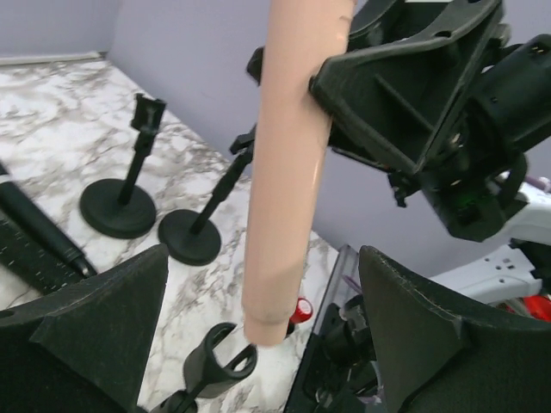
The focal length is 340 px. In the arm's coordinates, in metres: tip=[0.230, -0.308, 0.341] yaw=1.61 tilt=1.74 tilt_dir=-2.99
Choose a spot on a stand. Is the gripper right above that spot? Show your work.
Stand: pixel (117, 208)
Where the gripper would land: below the picture
Offset right in the picture ≈ -0.089 m
Offset up in the picture ≈ 0.293 m
Picture right, in the arm's axes = (cos(yaw), sin(yaw)) = (cos(1.61), sin(1.61)) = (-0.039, 0.999)
Picture up, in the arm's axes = (-sin(yaw), cos(yaw)) = (-0.999, -0.039)
Move = offset right × picture right + offset up × picture up = -0.089 × (-0.039, 0.999) + 0.293 × (-0.999, -0.039) = (-0.289, -0.100) m
Target = tip + move = (0.230, -0.308) + (-0.289, -0.100) = (-0.059, -0.408) m
Distance to move = √((-0.289)² + (-0.100)²) = 0.306 m
Lined up (within 0.02 m)? 0.306 ≥ 0.02, so no
